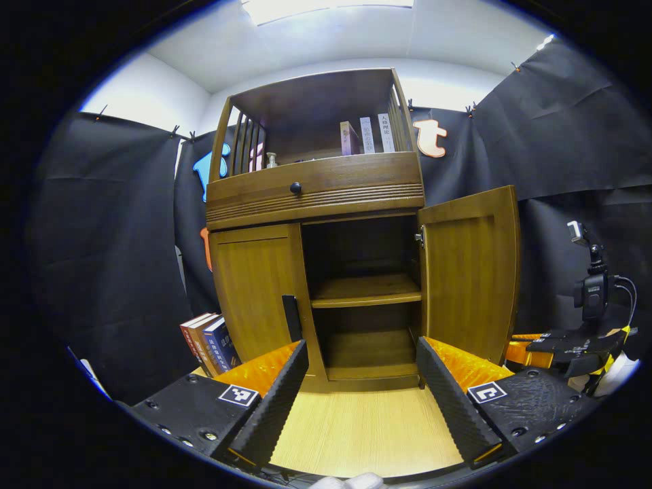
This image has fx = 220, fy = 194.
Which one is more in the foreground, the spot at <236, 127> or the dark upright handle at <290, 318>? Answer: the dark upright handle at <290, 318>
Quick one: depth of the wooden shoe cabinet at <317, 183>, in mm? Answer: around 457 mm
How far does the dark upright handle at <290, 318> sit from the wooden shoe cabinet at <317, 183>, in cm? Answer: around 34.8 cm
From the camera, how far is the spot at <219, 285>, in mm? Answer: around 527 mm
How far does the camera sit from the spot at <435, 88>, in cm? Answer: around 84.5 cm
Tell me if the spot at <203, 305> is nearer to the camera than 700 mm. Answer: no
